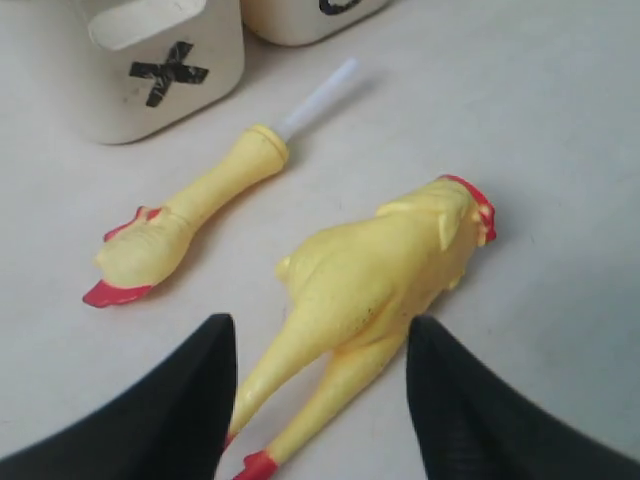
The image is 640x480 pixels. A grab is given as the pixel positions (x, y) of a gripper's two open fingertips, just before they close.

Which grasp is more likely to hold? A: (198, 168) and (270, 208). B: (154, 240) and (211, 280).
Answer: A

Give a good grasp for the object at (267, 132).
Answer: [[141, 193], [223, 248]]

